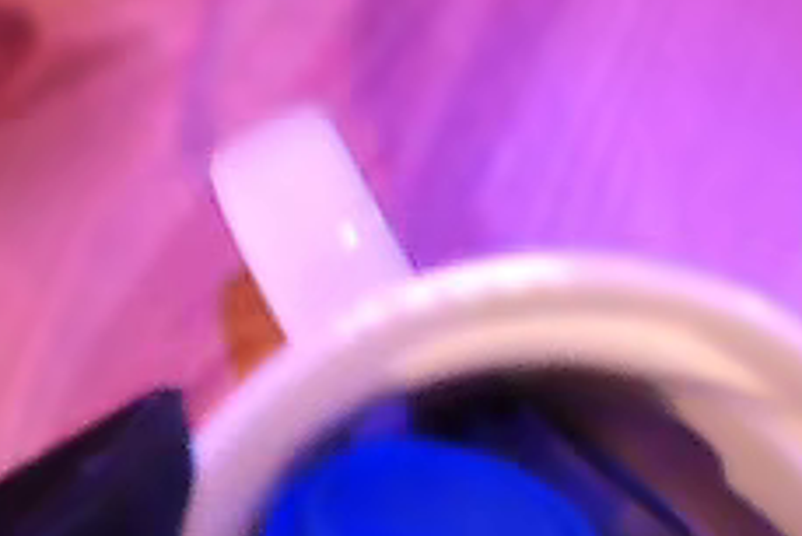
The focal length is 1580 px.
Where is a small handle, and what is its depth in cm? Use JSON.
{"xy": [313, 236], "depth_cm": 15.7}
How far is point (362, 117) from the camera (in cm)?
23.2
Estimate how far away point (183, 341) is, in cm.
22.2
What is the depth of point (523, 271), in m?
0.147
